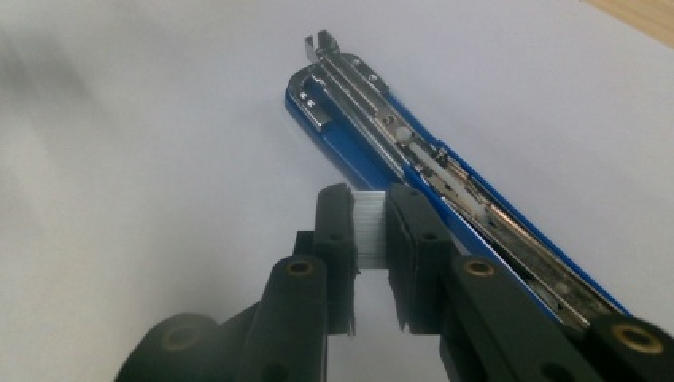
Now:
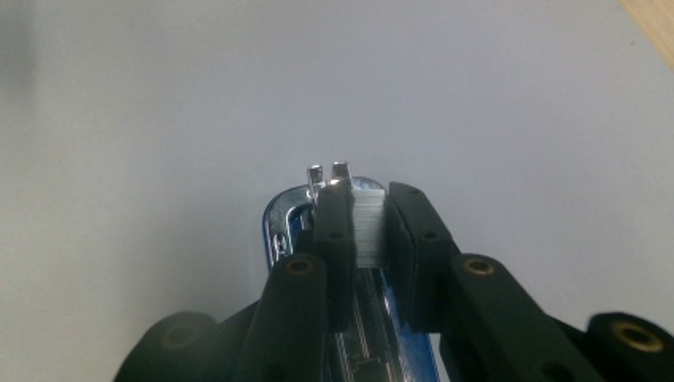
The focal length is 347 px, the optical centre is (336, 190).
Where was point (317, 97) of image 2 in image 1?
[286, 35]
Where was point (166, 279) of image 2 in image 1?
[238, 156]
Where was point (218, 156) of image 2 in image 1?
[238, 85]
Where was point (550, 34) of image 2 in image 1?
out of view
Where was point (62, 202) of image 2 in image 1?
[146, 144]
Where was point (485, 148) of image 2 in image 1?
[404, 26]
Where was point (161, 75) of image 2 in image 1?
[175, 58]
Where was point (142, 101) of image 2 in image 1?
[170, 75]
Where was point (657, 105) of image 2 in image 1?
out of view
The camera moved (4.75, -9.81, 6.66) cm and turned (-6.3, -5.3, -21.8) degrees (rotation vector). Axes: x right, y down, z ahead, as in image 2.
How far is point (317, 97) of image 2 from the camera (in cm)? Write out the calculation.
Match in image 1: (286, 35)
Lens distortion: small
Without the rotation = (286, 35) rotated by (6.3, 5.3, 21.8) degrees = (388, -14)
Disparity in y = -14 - 97 = -111 px
Pixels from centre = -14 - 190 = -204 px
Depth = (focal length * move down - pixels from centre * move ahead) / disparity = (347 * (-9.81) - (-204) * 6.66) / (-111) = (-3404.07 - (-1358.64)) / (-111) = -2045.43 / (-111) = 18.4 cm
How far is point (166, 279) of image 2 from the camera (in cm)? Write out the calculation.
Match in image 1: (238, 156)
Lens distortion: small
Without the rotation = (238, 156) rotated by (6.3, 5.3, 21.8) degrees = (296, 91)
Disparity in y = 91 - 279 = -188 px
Pixels from centre = 91 - 190 = -99 px
Depth = (focal length * move down - pixels from centre * move ahead) / disparity = (347 * (-9.81) - (-99) * 6.66) / (-188) = (-3404.07 - (-659.34)) / (-188) = -2744.73 / (-188) = 14.6 cm
